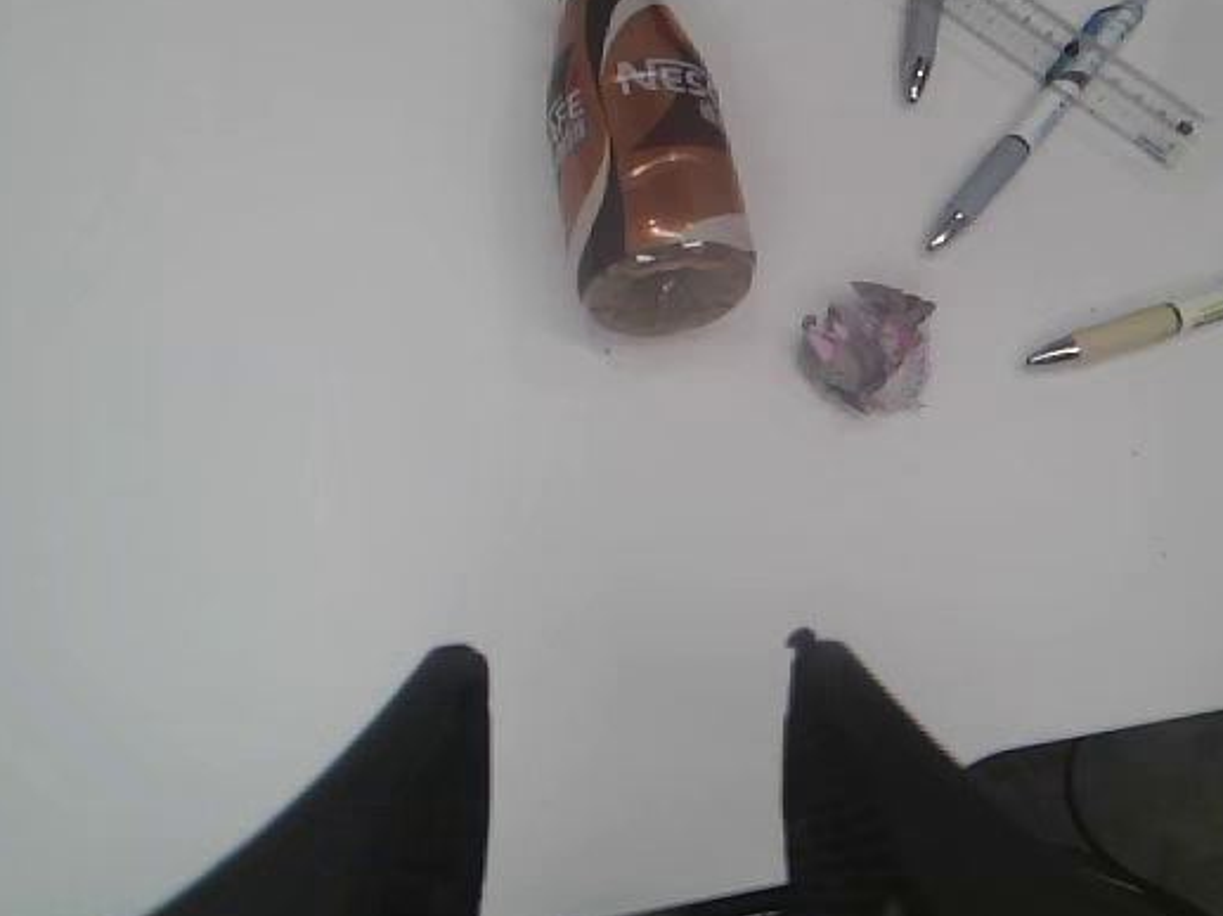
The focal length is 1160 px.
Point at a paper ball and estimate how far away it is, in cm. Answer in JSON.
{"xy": [871, 344], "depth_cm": 37.5}
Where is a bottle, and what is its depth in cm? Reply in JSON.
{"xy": [642, 128], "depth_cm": 35.2}
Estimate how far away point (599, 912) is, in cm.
33.1
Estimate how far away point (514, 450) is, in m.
0.38
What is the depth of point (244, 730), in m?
0.34
